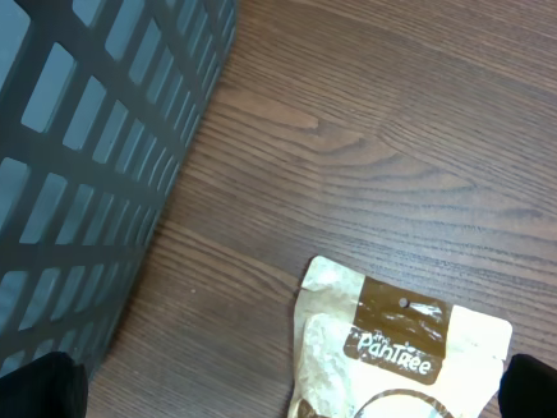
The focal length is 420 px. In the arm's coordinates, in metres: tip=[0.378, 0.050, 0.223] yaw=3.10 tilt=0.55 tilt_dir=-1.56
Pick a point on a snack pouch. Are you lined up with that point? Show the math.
Snack pouch: at (397, 358)
Spot straight below the gripper: (288, 303)
Gap right in the image ≈ 0.080 m
Gap up in the image ≈ -0.038 m
Image right, in the arm's axes = (cos(yaw), sin(yaw)) = (cos(3.10), sin(3.10)) = (-0.999, 0.042)
Image up, in the arm's axes = (-sin(yaw), cos(yaw)) = (-0.042, -0.999)
Move = gap right × image right + gap up × image up = 0.080 × (-0.999, 0.042) + (-0.038) × (-0.042, -0.999) = (-0.078, 0.041) m
Goal = tip + move = (0.378, 0.050) + (-0.078, 0.041) = (0.300, 0.091) m
Length of the move = √((-0.078)² + 0.041²) = 0.088 m
Lined up (within 0.02 m)? 0.088 ≥ 0.02, so no
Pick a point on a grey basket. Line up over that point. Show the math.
Grey basket: at (22, 152)
Spot straight below the gripper: (288, 303)
Gap right in the image ≈ -0.079 m
Gap up in the image ≈ 0.059 m
Image right, in the arm's axes = (cos(yaw), sin(yaw)) = (cos(3.10), sin(3.10)) = (-0.999, 0.042)
Image up, in the arm's axes = (-sin(yaw), cos(yaw)) = (-0.042, -0.999)
Move = gap right × image right + gap up × image up = -0.079 × (-0.999, 0.042) + 0.059 × (-0.042, -0.999) = (0.076, -0.062) m
Goal = tip + move = (0.378, 0.050) + (0.076, -0.062) = (0.454, -0.012) m
Length of the move = √(0.076² + (-0.062)²) = 0.098 m
Lined up before the move (within 0.02 m)? 0.098 ≥ 0.02, so no
